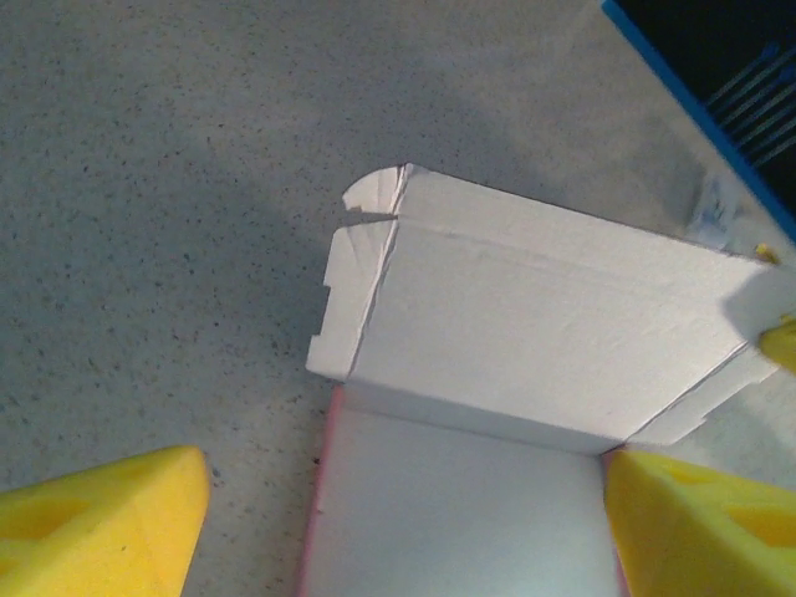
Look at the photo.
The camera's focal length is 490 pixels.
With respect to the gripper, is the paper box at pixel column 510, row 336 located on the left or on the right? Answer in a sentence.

The lateral correction needed for the paper box at pixel column 510, row 336 is to the right.

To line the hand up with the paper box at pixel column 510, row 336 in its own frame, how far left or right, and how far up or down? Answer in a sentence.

To line the gripper up with the paper box at pixel column 510, row 336 in its own frame, it should move 5.3 cm to the right and 5.6 cm down.

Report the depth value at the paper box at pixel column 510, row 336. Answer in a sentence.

In camera coordinates, the paper box at pixel column 510, row 336 has a depth of 24.6 cm.

